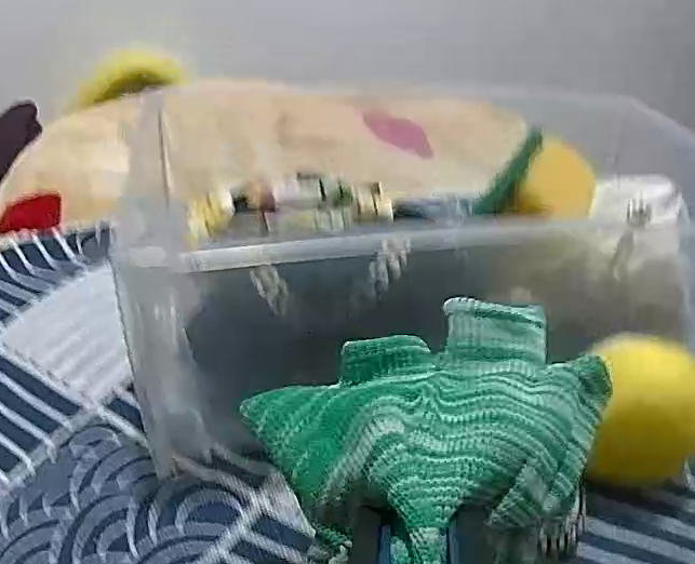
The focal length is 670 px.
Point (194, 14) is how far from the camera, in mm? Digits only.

1446

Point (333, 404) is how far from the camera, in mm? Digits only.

137

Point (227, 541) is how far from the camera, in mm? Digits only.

175

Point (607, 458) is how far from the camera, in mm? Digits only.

186

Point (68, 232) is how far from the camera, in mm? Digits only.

337

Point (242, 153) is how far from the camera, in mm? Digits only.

319

